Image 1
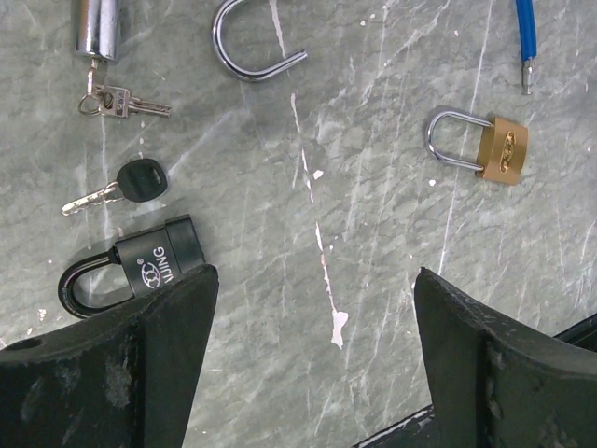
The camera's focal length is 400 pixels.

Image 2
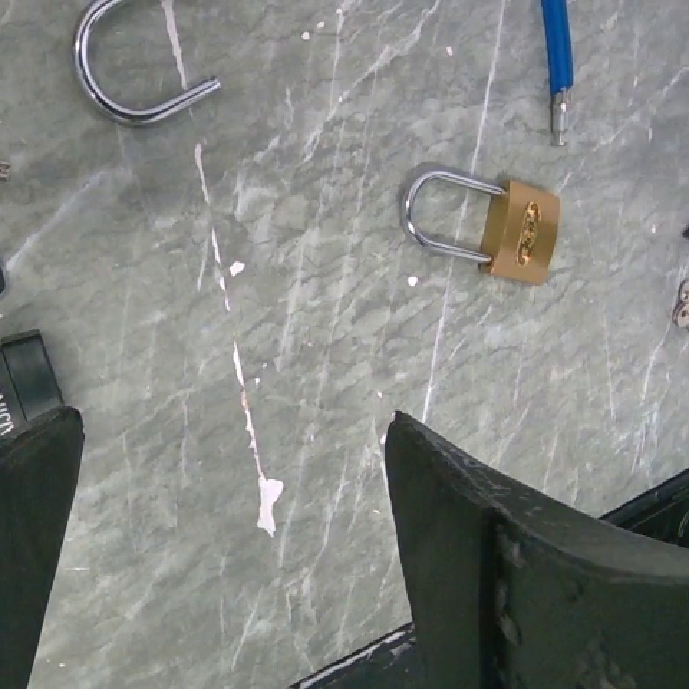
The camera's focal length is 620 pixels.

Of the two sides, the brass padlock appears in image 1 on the right.
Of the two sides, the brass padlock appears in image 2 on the right.
